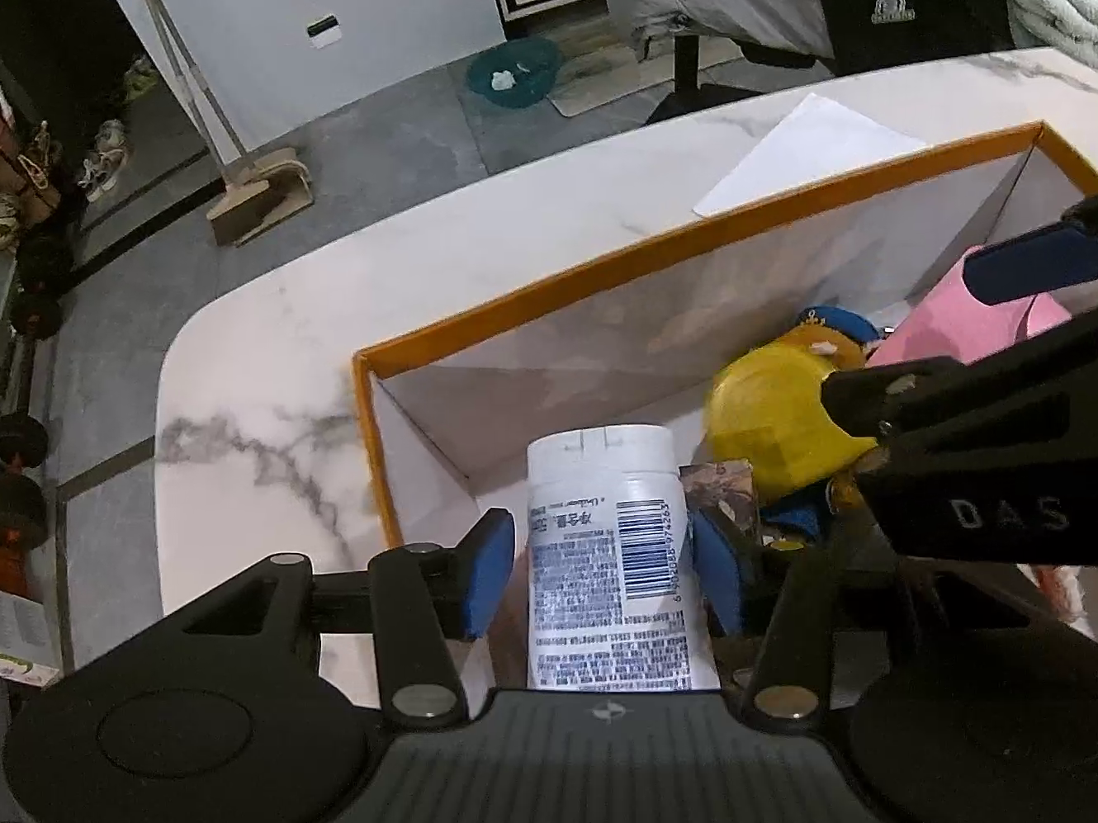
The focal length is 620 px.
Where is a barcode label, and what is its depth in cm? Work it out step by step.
Position in the image: (641, 520)
Opposite edges: (640, 500), (651, 597)
Apparent size = sqrt((651 - 640)^2 + (597 - 500)^2) = 98 px
Real size: about 2.3 cm
Depth = focal length * real size / apparent size = 620 * 2.3 / 98 = 14.6 cm
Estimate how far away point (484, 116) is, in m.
1.365
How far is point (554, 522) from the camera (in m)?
0.146
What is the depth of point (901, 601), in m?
0.083
